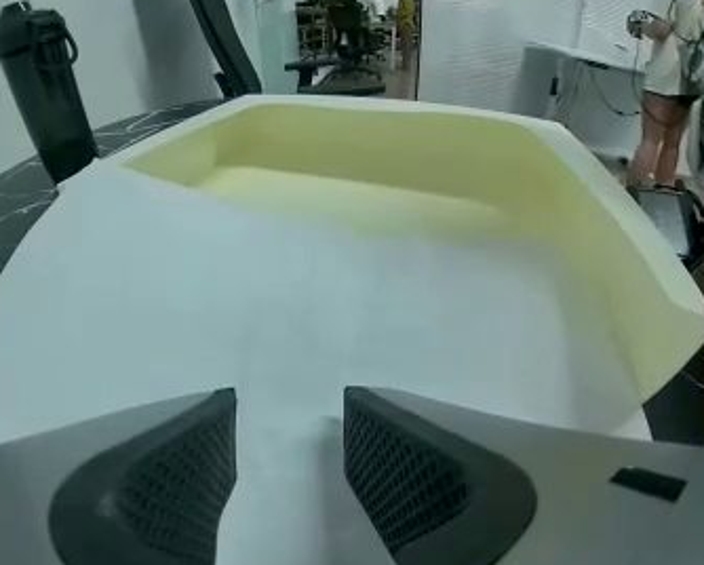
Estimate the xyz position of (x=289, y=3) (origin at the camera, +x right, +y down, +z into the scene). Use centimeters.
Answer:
(-31.0, -174.0, 152.2)

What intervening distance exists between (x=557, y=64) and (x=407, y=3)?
288.5 cm

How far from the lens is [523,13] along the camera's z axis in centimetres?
158.4

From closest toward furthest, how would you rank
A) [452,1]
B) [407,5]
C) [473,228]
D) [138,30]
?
[473,228] < [138,30] < [452,1] < [407,5]

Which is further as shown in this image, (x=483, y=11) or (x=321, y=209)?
(x=483, y=11)

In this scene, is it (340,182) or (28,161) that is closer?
(340,182)

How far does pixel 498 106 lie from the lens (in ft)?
6.777

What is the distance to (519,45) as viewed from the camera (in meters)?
1.737

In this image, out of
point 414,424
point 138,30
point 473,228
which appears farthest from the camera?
point 138,30

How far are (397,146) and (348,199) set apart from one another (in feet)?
0.206

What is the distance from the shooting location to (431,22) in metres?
1.719

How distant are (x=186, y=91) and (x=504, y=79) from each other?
6.806ft

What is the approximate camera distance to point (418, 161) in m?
0.267

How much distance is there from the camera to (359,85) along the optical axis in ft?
2.642

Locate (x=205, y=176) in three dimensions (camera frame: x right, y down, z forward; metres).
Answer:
(-0.138, -0.102, 0.271)

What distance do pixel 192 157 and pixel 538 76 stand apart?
2536mm

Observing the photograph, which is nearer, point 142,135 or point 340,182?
point 340,182

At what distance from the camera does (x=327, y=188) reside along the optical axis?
281mm

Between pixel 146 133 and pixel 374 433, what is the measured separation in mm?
522

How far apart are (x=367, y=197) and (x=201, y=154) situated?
157 millimetres

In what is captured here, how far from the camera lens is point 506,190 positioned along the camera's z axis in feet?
0.857

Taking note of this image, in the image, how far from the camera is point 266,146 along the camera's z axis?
0.950 feet

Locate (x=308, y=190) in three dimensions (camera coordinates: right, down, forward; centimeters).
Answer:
(-3.7, -8.3, 27.7)
